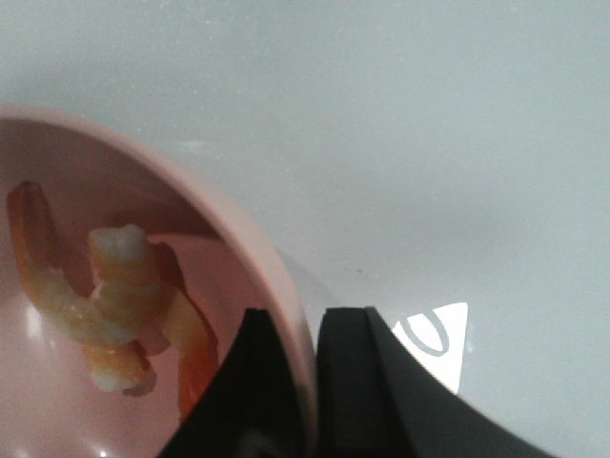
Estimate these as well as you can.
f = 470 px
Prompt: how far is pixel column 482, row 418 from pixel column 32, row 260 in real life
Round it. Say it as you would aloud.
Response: thirteen centimetres

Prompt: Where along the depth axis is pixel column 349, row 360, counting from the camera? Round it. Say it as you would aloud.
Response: nine centimetres

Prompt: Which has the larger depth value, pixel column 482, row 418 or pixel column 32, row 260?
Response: pixel column 32, row 260

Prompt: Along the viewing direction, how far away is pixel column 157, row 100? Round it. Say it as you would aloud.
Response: seventeen centimetres

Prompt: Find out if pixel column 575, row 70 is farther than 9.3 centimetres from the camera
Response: yes

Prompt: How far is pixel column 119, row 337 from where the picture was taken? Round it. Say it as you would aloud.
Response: fifteen centimetres

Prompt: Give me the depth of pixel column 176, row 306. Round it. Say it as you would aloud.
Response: fifteen centimetres

